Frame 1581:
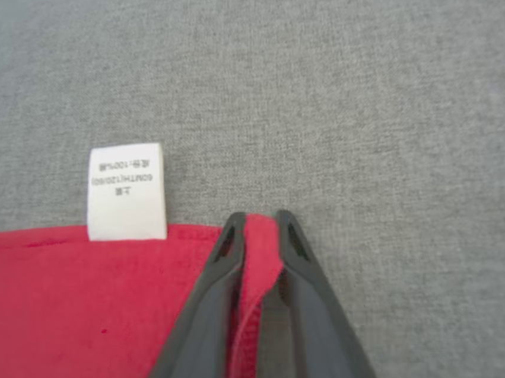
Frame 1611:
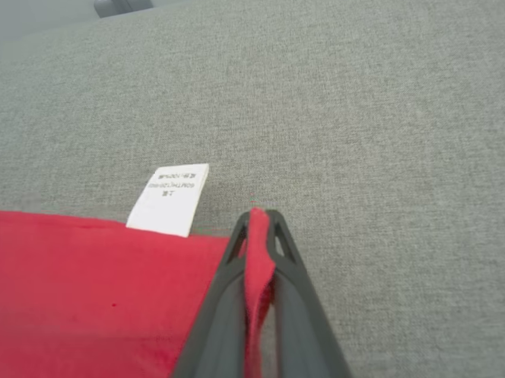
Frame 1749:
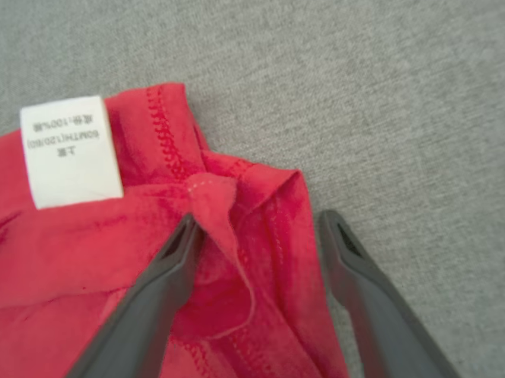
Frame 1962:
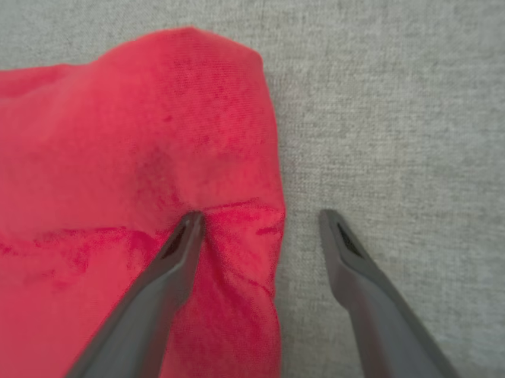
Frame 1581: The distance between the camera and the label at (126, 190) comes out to 10 cm.
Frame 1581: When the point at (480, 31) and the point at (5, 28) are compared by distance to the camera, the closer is the point at (480, 31).
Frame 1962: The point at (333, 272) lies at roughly 8 cm from the camera.
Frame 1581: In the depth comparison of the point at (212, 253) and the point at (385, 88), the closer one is the point at (212, 253).
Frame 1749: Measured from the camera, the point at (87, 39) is 13 cm away.
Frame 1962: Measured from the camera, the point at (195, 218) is 10 cm away.
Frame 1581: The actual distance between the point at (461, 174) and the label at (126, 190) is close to 11 cm.
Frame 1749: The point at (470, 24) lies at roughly 9 cm from the camera.
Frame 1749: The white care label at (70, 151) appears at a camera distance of 9 cm.
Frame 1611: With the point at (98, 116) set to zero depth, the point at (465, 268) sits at -7 cm.
